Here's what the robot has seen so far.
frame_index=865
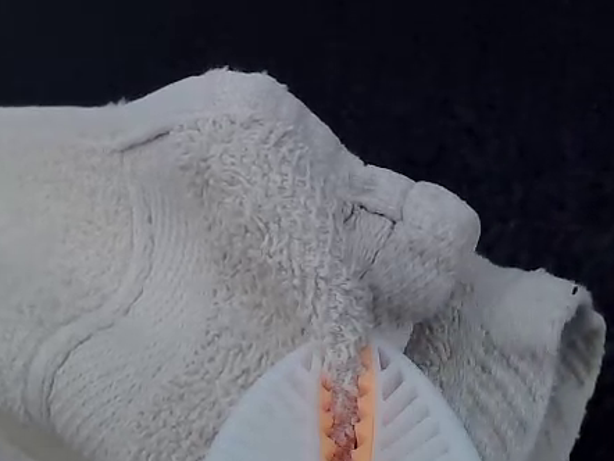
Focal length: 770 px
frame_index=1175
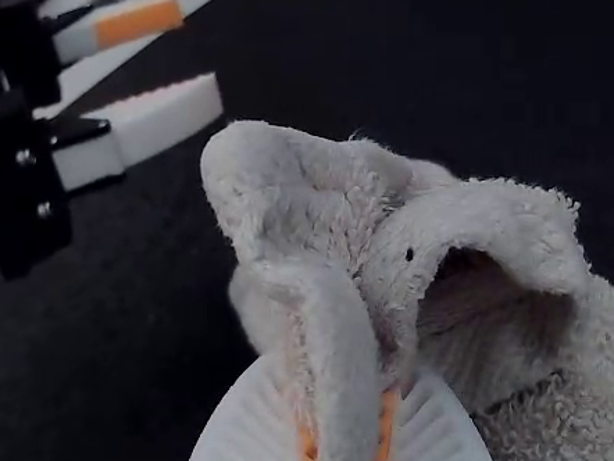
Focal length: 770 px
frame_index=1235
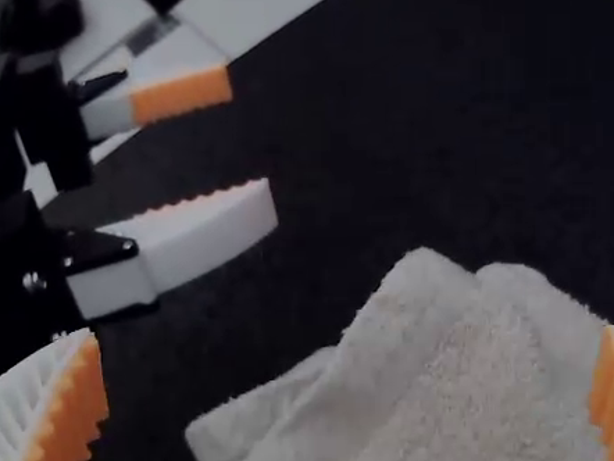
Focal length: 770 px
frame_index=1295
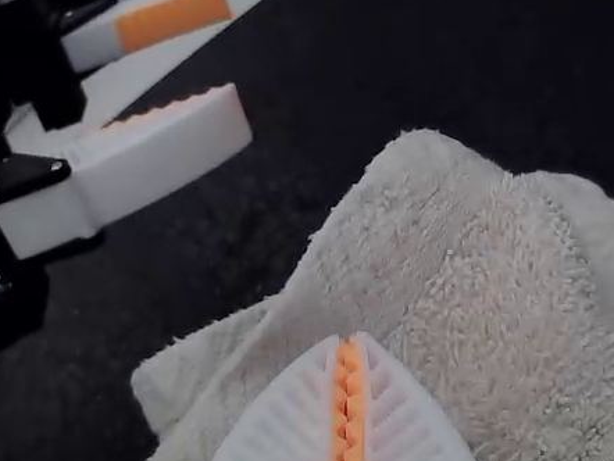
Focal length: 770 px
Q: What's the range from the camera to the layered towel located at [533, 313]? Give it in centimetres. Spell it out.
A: Sixteen centimetres
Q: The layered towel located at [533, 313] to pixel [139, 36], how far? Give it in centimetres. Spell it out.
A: Sixteen centimetres
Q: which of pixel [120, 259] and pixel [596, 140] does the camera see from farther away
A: Pixel [120, 259]
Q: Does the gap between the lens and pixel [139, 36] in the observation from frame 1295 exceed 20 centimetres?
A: Yes
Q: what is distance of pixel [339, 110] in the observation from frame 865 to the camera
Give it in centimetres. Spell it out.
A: Twenty-one centimetres
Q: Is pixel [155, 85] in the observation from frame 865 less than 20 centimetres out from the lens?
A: No
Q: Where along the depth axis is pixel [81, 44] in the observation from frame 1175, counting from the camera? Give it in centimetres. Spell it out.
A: Thirty-two centimetres
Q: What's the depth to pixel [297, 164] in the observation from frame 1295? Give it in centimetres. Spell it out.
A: Twenty-nine centimetres
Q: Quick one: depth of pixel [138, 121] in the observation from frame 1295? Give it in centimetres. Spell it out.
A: Sixteen centimetres
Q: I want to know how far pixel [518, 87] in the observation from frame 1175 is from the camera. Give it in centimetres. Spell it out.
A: Thirty-one centimetres
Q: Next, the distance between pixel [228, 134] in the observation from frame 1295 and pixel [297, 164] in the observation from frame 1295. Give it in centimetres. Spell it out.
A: Thirteen centimetres
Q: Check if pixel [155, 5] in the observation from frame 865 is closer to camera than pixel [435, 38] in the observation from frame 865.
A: No
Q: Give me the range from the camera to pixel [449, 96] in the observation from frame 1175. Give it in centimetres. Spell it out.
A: Thirty-two centimetres
